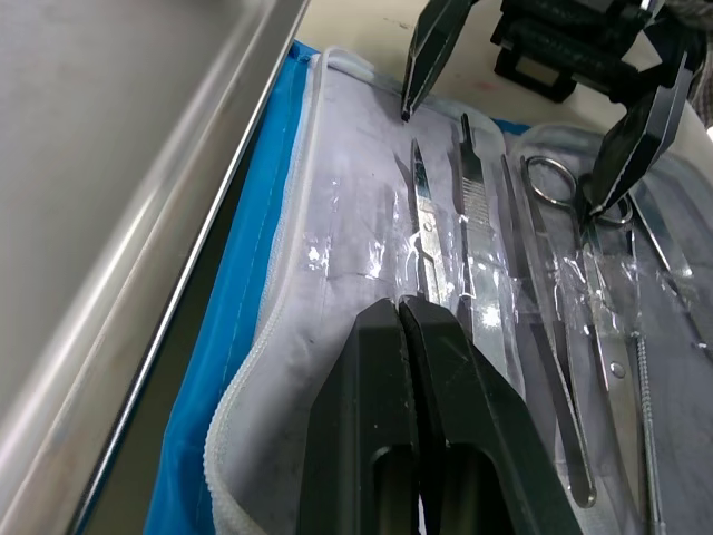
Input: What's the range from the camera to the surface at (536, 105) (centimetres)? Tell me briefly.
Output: Its depth is about 19.6 centimetres.
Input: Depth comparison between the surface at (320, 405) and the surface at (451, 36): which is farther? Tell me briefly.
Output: the surface at (451, 36)
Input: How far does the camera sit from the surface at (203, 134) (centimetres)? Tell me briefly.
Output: Roughly 13.5 centimetres.
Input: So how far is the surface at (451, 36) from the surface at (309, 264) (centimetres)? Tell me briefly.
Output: It comes to 10.5 centimetres.
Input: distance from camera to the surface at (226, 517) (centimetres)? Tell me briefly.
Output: Roughly 6.6 centimetres from the viewpoint.
